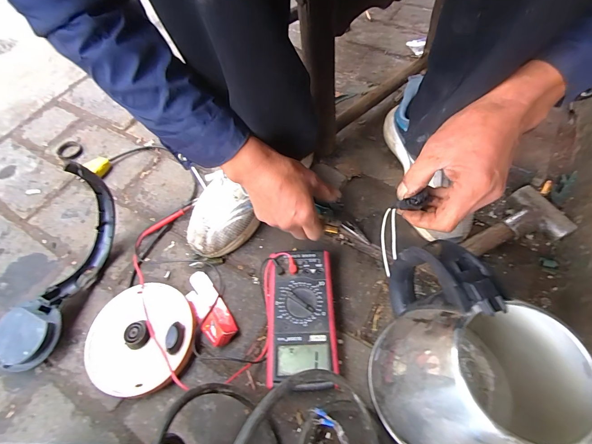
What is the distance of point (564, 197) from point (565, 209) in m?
0.026

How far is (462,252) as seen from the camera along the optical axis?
0.883 ft

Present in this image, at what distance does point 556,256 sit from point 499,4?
39.5 centimetres

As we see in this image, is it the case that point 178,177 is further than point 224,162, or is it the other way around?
point 178,177

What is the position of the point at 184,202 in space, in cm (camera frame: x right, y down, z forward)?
(-20.4, -3.5, 54.7)

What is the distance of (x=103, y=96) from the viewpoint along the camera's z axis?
0.731 meters

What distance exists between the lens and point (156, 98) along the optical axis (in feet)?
0.943

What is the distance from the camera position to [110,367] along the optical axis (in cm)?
40.0

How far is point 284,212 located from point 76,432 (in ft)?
1.255

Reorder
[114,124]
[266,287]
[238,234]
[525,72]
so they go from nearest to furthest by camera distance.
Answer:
[525,72]
[266,287]
[238,234]
[114,124]

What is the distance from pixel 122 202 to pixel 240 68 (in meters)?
0.420

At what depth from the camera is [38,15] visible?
0.243 metres

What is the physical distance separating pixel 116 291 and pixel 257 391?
0.889 feet

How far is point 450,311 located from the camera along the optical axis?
241mm

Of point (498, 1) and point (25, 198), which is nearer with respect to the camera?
point (498, 1)

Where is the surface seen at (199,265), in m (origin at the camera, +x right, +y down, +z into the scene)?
(-0.152, 0.069, 0.478)

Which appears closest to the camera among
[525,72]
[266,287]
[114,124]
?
[525,72]

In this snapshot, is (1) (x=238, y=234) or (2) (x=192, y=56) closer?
(2) (x=192, y=56)

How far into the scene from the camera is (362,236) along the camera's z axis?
0.484 meters

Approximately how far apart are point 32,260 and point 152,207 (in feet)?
0.714

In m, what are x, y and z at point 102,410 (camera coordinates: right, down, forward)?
(-0.251, 0.244, 0.395)

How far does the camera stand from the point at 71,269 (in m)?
0.502

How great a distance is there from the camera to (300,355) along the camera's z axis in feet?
1.242
